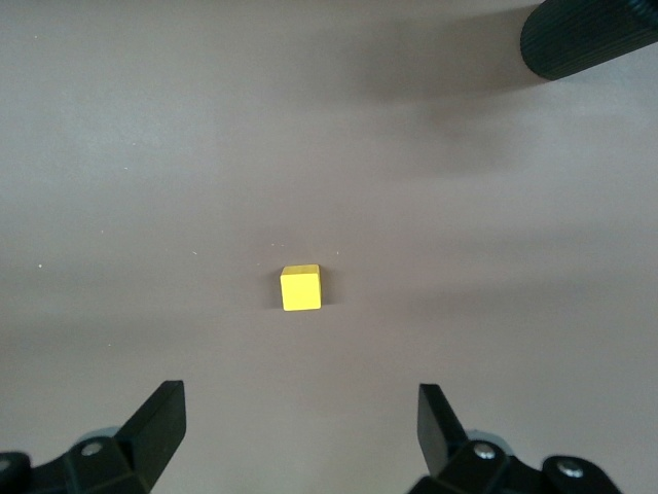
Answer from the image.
(1) left or right of the jaws: the yellow block at (300, 280)
Solution: Left
(2) Sideways and up-down adjustment to point the claw at the dark cylinder at (570, 36)? Answer in cm. Roughly is fine.
Solution: 26 cm right, 25 cm up
(3) What's the z-distance of the dark cylinder at (570, 36) from the camera? Answer in cm. Roughly is fine.
Solution: 40 cm
(4) How far must you still advance to be level with the yellow block at (300, 280)? Answer in cm. Roughly is fine.
Solution: 35 cm
